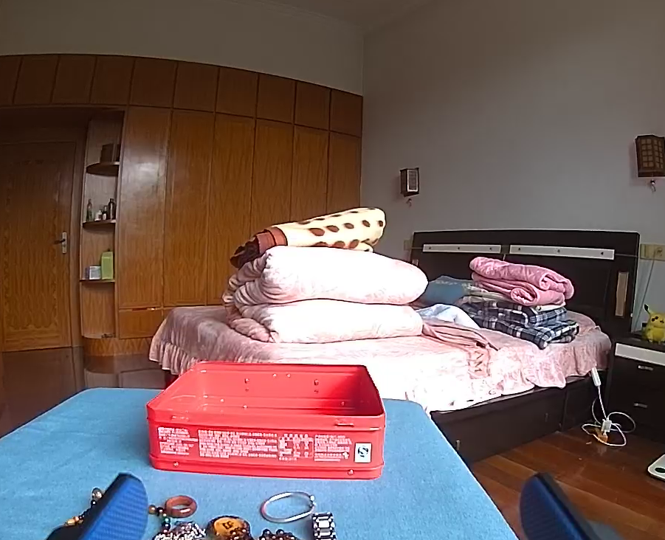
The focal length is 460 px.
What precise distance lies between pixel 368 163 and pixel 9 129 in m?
3.505

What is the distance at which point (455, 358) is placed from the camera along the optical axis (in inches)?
59.30

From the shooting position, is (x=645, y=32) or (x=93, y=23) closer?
(x=645, y=32)

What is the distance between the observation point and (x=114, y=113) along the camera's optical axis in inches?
134.98

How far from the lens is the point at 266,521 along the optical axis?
0.334m

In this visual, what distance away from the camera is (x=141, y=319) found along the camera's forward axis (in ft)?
11.403

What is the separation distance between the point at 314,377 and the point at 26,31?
4133 mm

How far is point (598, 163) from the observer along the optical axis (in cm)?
243.0

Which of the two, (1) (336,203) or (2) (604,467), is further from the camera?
(1) (336,203)

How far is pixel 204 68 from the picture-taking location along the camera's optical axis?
371.8 centimetres

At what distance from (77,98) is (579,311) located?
4026 mm

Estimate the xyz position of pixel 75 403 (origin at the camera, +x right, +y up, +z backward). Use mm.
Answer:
(-406, -193, -609)

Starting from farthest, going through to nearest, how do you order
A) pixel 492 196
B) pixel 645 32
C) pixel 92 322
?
pixel 92 322
pixel 492 196
pixel 645 32

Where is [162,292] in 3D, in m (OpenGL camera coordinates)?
(-1.398, -0.152, -3.575)

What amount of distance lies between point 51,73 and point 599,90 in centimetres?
407.1

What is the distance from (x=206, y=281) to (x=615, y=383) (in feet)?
10.312

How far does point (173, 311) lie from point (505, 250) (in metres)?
2.193

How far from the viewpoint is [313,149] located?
4284 millimetres

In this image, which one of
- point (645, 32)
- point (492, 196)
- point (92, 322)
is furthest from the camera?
point (92, 322)

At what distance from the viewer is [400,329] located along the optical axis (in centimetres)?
167.8

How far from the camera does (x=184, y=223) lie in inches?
144.43

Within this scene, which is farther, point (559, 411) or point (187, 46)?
point (187, 46)

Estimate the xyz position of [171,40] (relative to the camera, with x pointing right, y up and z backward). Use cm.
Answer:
(-141.0, 213.0, -354.4)
